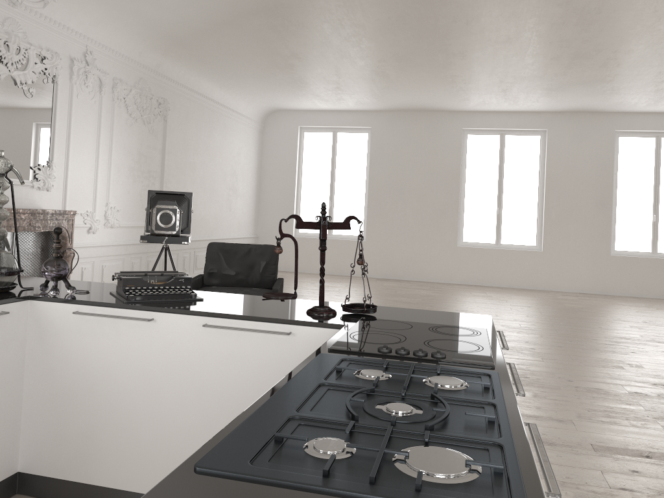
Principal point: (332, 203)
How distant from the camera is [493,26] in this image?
7239mm

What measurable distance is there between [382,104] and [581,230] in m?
5.00

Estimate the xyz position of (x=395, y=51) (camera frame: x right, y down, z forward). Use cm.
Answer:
(94, -225, 849)

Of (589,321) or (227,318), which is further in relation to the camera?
(589,321)

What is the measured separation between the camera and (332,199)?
1348 centimetres

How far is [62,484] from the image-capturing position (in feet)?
8.23

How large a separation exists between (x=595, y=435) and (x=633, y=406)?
2.90 feet

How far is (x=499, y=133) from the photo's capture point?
1268 cm

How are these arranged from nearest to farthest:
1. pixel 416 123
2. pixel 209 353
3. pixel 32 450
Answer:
pixel 209 353 → pixel 32 450 → pixel 416 123

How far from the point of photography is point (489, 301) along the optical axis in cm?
989

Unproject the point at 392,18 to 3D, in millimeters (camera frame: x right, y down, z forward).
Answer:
(753, -2293, 7118)

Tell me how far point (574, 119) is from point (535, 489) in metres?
12.5

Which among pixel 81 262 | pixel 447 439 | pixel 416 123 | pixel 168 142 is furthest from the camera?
pixel 416 123

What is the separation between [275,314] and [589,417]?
2.80 m

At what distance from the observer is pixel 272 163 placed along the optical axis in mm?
13713

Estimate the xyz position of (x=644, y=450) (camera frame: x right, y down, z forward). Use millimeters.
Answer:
(1879, 1489, 3443)

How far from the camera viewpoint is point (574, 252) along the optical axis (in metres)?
12.1

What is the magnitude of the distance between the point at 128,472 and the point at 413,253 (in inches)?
425

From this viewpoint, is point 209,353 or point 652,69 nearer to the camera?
point 209,353

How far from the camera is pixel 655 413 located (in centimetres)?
418

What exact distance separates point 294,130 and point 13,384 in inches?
449

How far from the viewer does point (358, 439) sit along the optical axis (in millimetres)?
1082

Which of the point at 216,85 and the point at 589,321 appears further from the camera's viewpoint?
the point at 216,85
